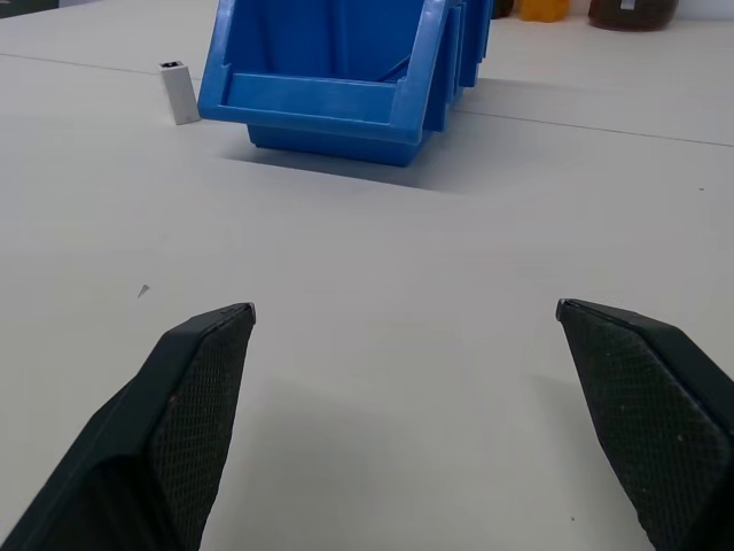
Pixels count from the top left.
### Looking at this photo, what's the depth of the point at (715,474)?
Its depth is about 5.8cm.

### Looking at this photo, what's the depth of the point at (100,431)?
Its depth is about 5.9cm.

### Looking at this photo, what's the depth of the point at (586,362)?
Its depth is about 9.2cm.

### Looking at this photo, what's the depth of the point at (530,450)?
Its depth is about 11.8cm.

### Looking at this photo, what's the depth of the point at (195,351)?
Its depth is about 7.2cm.

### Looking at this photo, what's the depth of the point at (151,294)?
Its depth is about 17.5cm.

